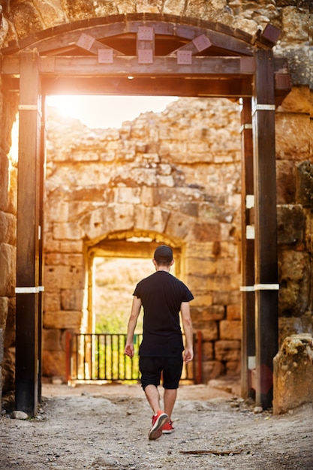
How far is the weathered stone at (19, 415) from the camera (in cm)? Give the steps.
Endpoints: (11, 414), (28, 416)
Physical span: about 15.6 cm
Span in pixels = sqrt((28 - 11)^2 + (416 - 414)^2) = 17 px
Focal length: about 590 px
Depth = focal length * physical span / span in pixels = 590 * 15.6 / 17 = 541.4 cm
